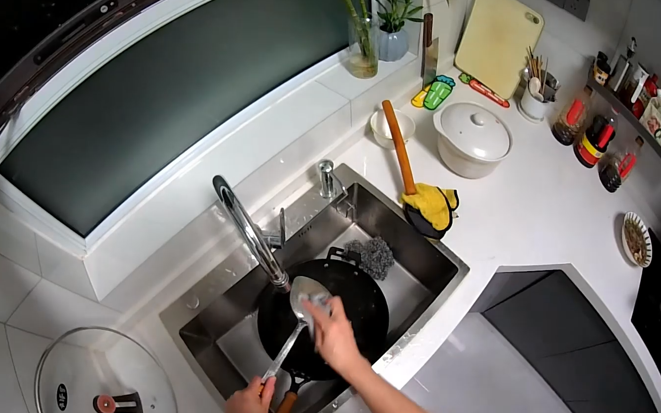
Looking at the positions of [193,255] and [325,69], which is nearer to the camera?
[193,255]

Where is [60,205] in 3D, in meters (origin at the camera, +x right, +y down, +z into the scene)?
(-0.560, -0.012, 0.451)

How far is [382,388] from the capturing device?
0.413 m

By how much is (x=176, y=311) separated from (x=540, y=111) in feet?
4.373

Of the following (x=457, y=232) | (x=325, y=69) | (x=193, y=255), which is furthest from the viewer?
(x=325, y=69)

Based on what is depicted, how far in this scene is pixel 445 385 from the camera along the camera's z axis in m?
1.219

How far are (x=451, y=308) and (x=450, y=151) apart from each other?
0.404 metres

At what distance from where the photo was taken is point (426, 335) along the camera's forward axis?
0.603 meters

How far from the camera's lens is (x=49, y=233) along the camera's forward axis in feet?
1.452

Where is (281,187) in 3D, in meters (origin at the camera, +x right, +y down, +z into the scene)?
(-0.126, -0.049, 0.773)

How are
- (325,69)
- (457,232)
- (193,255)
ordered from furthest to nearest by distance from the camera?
(325,69) → (457,232) → (193,255)

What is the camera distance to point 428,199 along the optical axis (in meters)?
0.728

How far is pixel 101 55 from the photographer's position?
0.353m

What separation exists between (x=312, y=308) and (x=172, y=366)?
393 millimetres

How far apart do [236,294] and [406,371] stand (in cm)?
50.1

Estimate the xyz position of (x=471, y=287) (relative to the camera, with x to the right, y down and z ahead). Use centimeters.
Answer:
(34.0, 18.3, 64.8)

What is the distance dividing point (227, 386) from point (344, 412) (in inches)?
11.61

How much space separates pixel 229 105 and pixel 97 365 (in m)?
0.747

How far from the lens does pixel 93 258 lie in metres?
0.563

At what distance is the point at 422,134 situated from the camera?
2.726 feet

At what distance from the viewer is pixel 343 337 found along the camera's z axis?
47.6 cm
